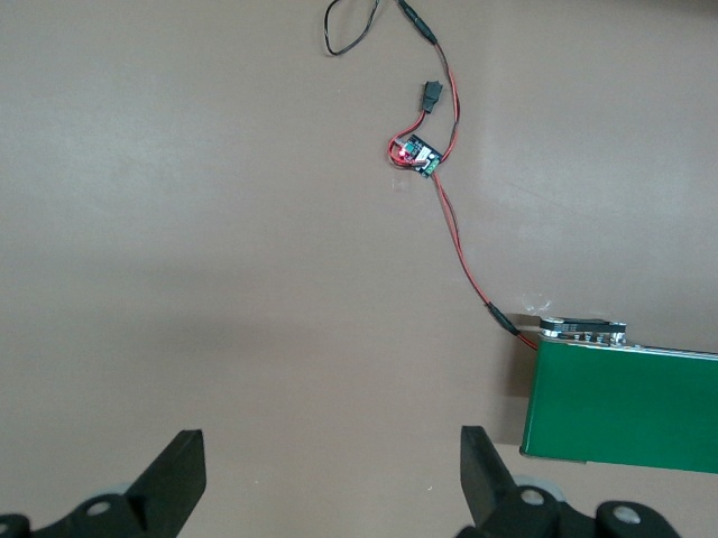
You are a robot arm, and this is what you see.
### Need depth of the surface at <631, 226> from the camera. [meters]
Approx. 0.580 m

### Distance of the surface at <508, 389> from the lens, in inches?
Approx. 23.9 in

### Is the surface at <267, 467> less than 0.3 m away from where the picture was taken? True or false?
False

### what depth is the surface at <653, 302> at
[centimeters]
Approx. 59.2 cm

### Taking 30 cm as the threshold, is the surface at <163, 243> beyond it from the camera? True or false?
True

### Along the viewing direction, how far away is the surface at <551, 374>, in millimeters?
Approx. 534 mm

